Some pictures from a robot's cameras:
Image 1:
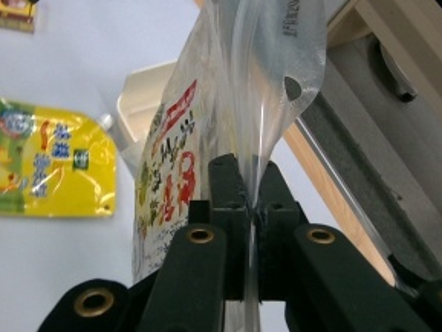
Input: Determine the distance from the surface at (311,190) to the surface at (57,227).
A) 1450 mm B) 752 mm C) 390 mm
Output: C) 390 mm
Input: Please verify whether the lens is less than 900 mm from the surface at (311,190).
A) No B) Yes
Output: B) Yes
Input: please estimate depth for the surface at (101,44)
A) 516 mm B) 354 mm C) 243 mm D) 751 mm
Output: A) 516 mm
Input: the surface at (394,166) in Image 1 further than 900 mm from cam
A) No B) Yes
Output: B) Yes
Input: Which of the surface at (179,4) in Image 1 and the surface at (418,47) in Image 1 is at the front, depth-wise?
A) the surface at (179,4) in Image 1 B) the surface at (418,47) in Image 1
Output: A) the surface at (179,4) in Image 1
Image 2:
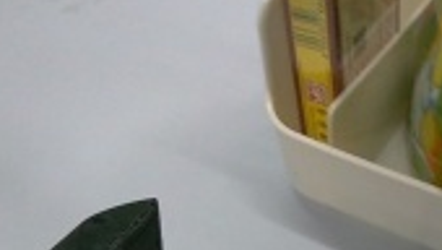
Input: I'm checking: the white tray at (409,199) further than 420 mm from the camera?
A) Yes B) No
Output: B) No
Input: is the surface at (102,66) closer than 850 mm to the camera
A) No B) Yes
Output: B) Yes
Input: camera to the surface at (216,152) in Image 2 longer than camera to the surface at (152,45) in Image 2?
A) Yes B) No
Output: B) No
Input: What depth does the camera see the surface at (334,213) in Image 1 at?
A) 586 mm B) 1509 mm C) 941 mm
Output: A) 586 mm
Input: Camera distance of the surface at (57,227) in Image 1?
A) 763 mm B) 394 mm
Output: B) 394 mm
